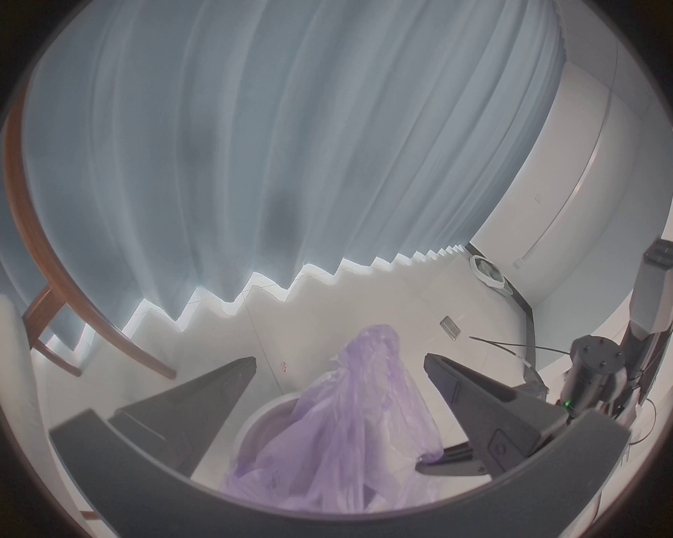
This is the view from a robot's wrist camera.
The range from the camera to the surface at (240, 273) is 49.2cm.
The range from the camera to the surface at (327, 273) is 79.8cm.
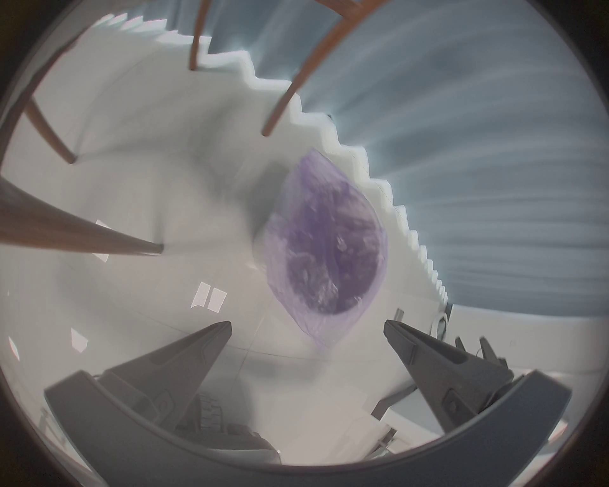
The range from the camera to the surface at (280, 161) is 46.0cm.
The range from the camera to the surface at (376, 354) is 75.9cm.
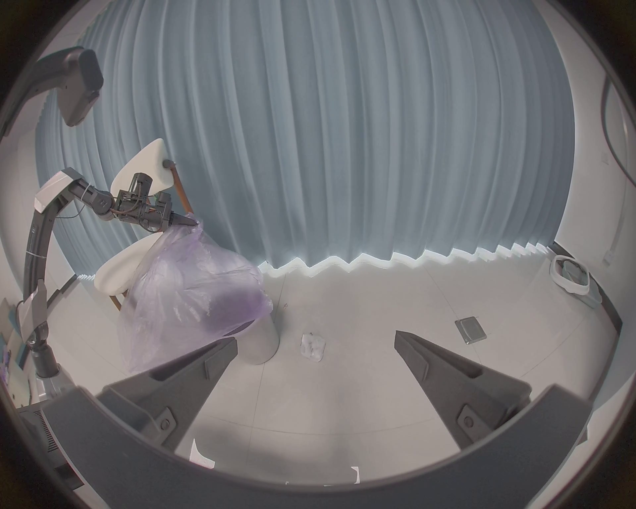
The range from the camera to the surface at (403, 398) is 39.2cm.
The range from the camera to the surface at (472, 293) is 68.7cm.
